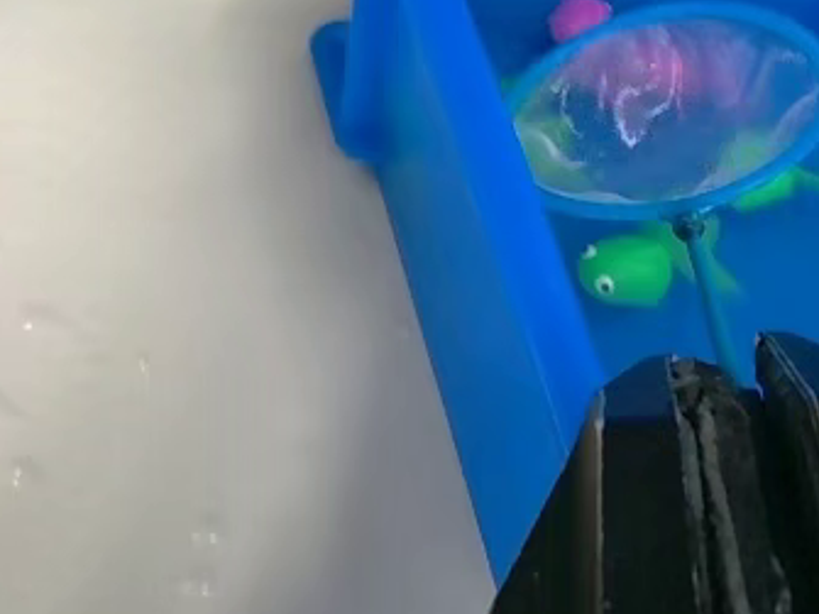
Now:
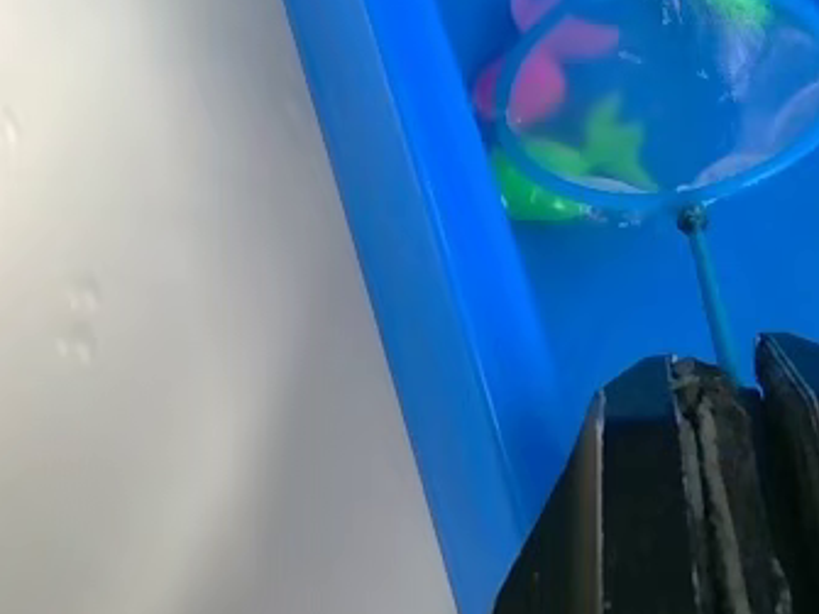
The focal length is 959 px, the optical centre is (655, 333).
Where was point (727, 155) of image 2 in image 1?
moved
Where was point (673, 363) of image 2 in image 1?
on the gripper
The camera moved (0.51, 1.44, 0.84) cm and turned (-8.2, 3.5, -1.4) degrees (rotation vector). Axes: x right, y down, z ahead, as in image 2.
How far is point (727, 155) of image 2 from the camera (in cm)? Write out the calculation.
In image 1: it moved, so can't triangulate
Estimated depth ≈ 17.6 cm
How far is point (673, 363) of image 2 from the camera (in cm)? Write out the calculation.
In image 1: it moves with the camera, so can't triangulate
Estimated depth ≈ 8.6 cm
